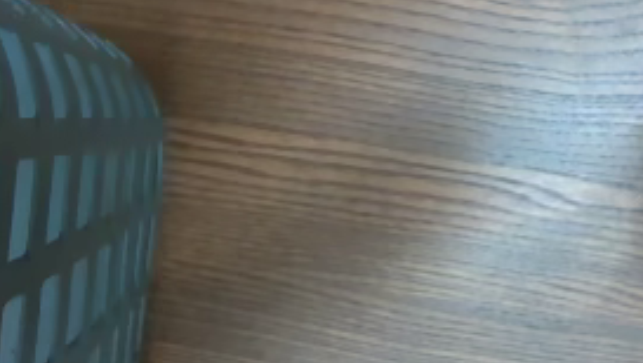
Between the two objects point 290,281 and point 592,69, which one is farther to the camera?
point 290,281

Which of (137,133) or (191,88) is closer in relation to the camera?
(137,133)

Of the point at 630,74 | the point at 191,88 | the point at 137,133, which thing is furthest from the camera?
the point at 191,88

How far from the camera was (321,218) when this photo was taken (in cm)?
39.1

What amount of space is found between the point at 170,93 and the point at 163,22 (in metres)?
0.035

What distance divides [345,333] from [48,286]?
189 mm

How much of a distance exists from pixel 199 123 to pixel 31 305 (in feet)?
0.594

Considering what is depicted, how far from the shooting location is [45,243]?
0.755 feet

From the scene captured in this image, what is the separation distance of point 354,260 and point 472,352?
76 millimetres

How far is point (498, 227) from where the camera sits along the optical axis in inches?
14.92

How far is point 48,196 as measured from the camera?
22.5cm

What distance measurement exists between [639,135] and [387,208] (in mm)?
133

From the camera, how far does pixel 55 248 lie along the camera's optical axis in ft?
0.778

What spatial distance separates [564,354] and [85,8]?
29.4 centimetres

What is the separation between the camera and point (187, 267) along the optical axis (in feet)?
1.319

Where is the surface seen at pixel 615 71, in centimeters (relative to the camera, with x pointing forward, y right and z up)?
(36.3, 14.7, 5.5)

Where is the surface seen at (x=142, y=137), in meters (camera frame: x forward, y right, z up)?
(0.335, -0.072, 0.018)

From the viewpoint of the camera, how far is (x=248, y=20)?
0.386m

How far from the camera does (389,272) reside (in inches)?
15.30

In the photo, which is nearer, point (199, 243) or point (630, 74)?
point (630, 74)

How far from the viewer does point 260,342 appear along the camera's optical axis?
0.401 meters

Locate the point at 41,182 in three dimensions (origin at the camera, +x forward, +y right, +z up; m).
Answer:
(0.220, -0.072, 0.000)

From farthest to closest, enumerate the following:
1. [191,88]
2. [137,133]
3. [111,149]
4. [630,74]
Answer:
[191,88] → [630,74] → [137,133] → [111,149]
